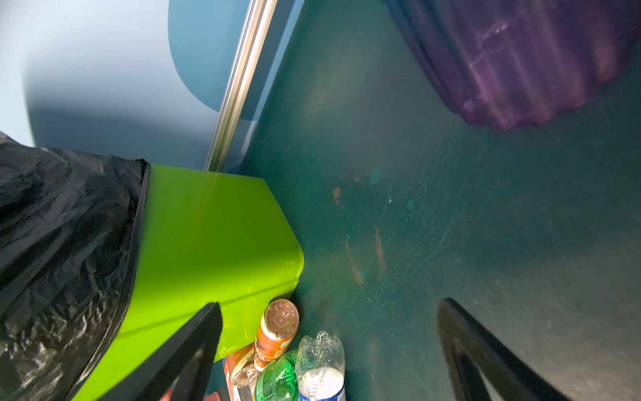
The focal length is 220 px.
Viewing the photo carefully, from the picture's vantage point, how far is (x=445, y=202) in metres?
0.212

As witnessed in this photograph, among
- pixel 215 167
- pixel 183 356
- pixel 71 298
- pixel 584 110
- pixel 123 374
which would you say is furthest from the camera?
pixel 215 167

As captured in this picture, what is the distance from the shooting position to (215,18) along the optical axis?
369 mm

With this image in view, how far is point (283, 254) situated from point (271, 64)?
343mm

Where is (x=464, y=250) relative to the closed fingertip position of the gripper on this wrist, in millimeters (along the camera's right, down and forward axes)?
(127, 5, 105)

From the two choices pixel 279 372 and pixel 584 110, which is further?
pixel 279 372

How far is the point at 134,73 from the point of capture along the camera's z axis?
1.198 ft

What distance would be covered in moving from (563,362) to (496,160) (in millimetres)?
137

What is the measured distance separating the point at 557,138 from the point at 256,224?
1.165 feet

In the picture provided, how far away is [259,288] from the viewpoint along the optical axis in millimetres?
322

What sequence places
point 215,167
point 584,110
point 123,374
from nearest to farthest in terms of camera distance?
1. point 584,110
2. point 123,374
3. point 215,167

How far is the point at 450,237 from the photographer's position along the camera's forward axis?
0.208m

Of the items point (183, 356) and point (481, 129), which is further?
point (481, 129)

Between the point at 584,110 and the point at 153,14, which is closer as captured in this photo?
the point at 584,110

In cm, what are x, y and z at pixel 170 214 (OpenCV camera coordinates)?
(-20.2, 3.7, 30.1)

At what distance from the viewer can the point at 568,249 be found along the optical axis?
0.154 m

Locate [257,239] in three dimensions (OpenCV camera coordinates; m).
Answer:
(-0.098, 0.079, 0.345)

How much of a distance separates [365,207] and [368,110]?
0.115m

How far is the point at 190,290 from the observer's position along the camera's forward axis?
0.254 metres

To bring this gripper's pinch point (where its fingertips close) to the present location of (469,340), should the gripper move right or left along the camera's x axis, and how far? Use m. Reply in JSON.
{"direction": "right", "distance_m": 0.048}

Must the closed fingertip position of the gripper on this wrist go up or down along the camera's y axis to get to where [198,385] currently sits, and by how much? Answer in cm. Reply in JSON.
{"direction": "down", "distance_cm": 1.9}

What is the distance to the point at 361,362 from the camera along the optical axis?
0.913ft

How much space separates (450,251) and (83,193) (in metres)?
0.374

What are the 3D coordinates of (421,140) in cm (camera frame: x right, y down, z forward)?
(10.3, -4.2, 23.3)

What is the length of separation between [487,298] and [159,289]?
1.017 feet

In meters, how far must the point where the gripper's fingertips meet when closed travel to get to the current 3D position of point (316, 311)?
0.281

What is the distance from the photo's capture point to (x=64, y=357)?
0.626 feet
